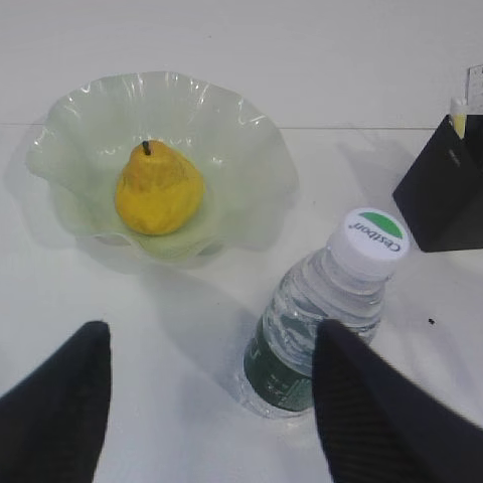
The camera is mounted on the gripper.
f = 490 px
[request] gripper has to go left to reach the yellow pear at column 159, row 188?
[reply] yes
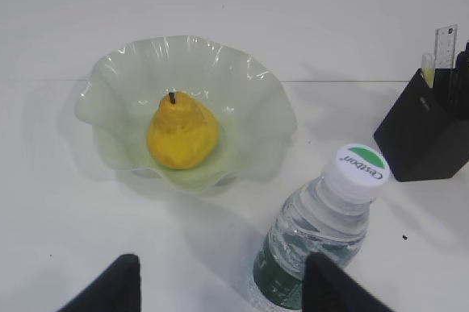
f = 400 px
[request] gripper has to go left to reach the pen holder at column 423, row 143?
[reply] no
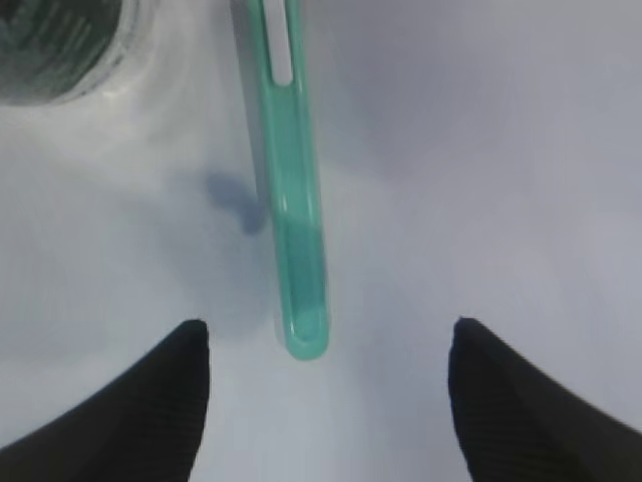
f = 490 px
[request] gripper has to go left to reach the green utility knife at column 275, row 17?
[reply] yes
